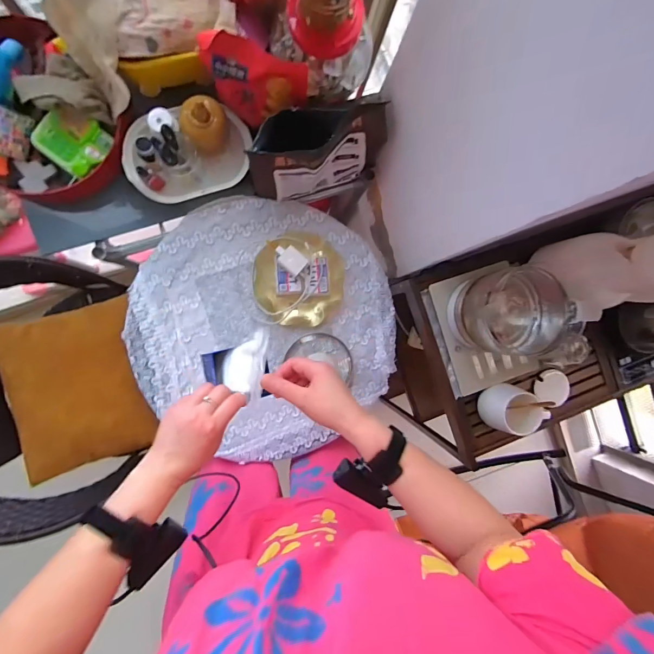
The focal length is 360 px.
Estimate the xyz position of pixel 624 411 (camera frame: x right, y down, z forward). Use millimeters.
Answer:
(1126, 319, 1369)

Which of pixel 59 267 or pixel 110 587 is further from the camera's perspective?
pixel 59 267

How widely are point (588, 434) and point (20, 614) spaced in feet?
5.84

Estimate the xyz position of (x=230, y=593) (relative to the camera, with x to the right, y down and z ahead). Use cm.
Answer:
(-8.3, 22.9, 31.0)

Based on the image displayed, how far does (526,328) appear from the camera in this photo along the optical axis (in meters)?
0.66

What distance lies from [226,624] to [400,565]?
0.15 metres

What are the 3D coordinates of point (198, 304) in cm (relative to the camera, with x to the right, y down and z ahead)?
(-27.5, -4.8, 77.4)

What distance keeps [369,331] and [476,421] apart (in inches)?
11.60

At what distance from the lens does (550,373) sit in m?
0.76

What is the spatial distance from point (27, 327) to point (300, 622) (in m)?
0.84

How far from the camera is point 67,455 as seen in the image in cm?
81.6

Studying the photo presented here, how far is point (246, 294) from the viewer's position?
31.07 inches

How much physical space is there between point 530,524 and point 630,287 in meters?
0.67

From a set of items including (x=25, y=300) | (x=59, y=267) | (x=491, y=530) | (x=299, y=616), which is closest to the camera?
(x=299, y=616)

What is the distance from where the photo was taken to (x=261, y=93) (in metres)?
0.65

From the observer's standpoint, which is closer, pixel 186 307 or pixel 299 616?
pixel 299 616

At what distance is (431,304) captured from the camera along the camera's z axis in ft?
2.42

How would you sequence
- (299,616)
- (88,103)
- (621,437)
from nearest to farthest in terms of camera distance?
(299,616), (88,103), (621,437)

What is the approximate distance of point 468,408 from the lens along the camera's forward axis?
2.522 feet

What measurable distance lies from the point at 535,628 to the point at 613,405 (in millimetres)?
1510

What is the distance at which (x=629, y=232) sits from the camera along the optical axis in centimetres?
71.7

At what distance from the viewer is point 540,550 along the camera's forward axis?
1.033 ft

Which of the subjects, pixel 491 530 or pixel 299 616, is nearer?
pixel 299 616
